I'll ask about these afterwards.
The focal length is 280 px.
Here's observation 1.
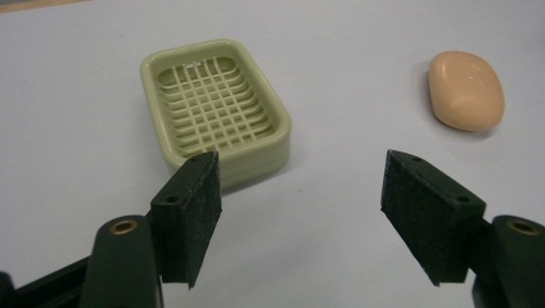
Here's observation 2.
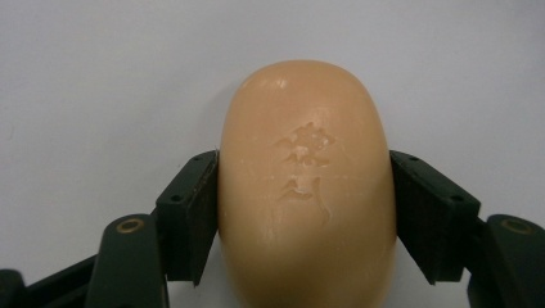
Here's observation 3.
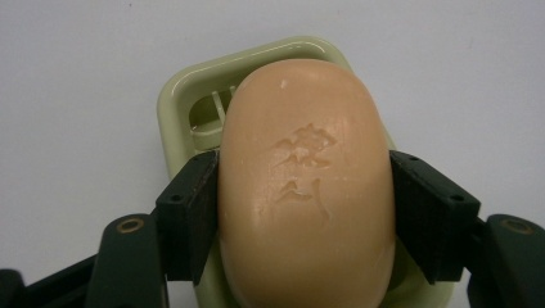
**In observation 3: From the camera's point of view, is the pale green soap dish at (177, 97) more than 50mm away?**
yes

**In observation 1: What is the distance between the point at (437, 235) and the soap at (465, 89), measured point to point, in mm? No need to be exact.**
203mm

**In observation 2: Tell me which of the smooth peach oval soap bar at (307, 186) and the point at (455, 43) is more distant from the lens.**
the point at (455, 43)

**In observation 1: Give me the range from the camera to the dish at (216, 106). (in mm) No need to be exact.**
215mm

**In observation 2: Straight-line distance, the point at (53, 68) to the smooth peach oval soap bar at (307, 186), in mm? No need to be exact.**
143mm

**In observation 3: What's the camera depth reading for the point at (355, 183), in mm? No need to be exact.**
76mm

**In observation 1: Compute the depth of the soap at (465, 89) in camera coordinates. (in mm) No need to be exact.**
225mm

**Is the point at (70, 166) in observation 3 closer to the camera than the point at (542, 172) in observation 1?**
yes

